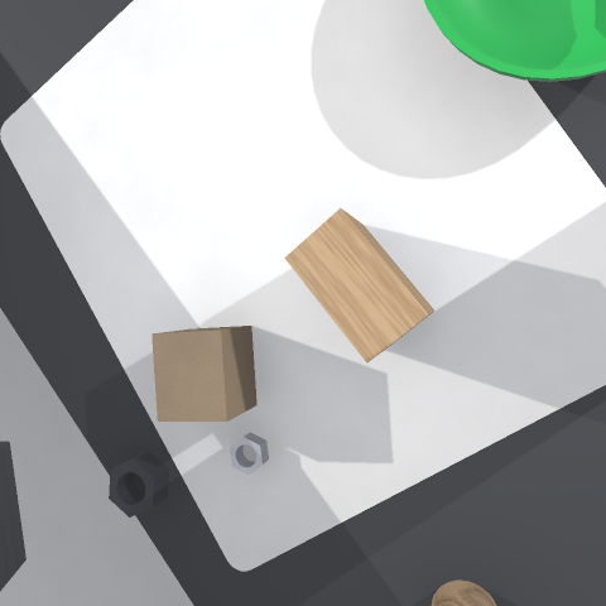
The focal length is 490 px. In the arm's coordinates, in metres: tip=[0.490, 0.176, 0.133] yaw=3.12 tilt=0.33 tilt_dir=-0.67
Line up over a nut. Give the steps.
Nut: at (241, 460)
Going straight down, the gripper lands at: (405, 377)
Offset right in the picture ≈ -0.079 m
Offset up in the picture ≈ -0.044 m
Picture right, in the arm's axes = (cos(yaw), sin(yaw)) = (cos(3.12), sin(3.12)) = (-1.000, 0.022)
Picture up, in the arm's axes = (-sin(yaw), cos(yaw)) = (-0.022, -1.000)
Move = offset right * picture right + offset up * picture up = -0.079 * (-1.000, 0.022) + (-0.044) * (-0.022, -1.000) = (0.080, 0.042) m
Target = tip + move = (0.490, 0.176) + (0.080, 0.042) = (0.570, 0.218) m
Length of the move = sqrt(0.080^2 + 0.042^2) = 0.090 m
Lined up to begin with (within 0.02 m)? 0.090 >= 0.02, so no
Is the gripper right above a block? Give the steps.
Block: at (359, 284)
Going straight down, the gripper lands at: (405, 377)
Offset right in the picture ≈ -0.013 m
Offset up in the picture ≈ 0.041 m
Picture right, in the arm's axes = (cos(yaw), sin(yaw)) = (cos(3.12), sin(3.12)) = (-1.000, 0.022)
Picture up, in the arm's axes = (-sin(yaw), cos(yaw)) = (-0.022, -1.000)
Move = offset right * picture right + offset up * picture up = -0.013 * (-1.000, 0.022) + 0.041 * (-0.022, -1.000) = (0.012, -0.041) m
Target = tip + move = (0.490, 0.176) + (0.012, -0.041) = (0.502, 0.135) m
Length of the move = sqrt(0.012^2 + (-0.041)^2) = 0.043 m
Lined up (within 0.02 m)? 0.043 >= 0.02, so no
